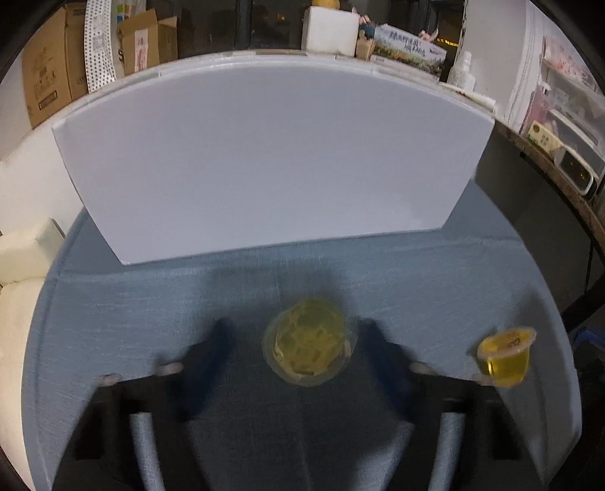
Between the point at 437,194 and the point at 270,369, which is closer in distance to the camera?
the point at 270,369

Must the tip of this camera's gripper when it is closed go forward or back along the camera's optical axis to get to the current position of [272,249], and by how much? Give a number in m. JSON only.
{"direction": "forward", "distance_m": 0.034}

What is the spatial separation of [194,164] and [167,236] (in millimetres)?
57

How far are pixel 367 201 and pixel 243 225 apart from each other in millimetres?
83

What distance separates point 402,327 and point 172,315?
0.476 ft

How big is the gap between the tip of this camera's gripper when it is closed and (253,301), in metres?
0.030

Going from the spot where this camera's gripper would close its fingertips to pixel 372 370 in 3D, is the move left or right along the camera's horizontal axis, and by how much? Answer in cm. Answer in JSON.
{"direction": "right", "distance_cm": 4.2}

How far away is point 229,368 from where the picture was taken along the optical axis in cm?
11.2

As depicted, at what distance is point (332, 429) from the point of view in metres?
0.096

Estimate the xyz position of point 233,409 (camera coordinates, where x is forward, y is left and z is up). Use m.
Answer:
(0.099, 0.033, -0.076)

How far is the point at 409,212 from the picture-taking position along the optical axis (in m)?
0.166

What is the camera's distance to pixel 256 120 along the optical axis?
0.090 m

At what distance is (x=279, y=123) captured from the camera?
94mm

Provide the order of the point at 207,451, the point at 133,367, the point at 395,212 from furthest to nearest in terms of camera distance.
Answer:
the point at 395,212 → the point at 133,367 → the point at 207,451

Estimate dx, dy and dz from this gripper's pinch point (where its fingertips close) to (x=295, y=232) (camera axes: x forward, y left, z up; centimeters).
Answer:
(2.8, 0.2, 5.5)

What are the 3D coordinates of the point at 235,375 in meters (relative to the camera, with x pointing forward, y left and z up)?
(0.110, 0.034, -0.061)

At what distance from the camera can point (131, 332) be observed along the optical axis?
0.378 ft

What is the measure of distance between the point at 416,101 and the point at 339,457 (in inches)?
7.51

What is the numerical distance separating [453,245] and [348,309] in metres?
0.133

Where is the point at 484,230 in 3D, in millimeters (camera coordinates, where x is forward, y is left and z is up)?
(209, -222, 37)

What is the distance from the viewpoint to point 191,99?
0.242 ft

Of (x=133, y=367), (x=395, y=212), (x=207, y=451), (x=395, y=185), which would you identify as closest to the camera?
(x=207, y=451)

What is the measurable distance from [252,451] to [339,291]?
109 millimetres

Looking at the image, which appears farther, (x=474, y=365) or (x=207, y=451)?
(x=474, y=365)

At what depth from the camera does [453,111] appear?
0.313ft

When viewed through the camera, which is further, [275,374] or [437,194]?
[437,194]

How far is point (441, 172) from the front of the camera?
0.446ft
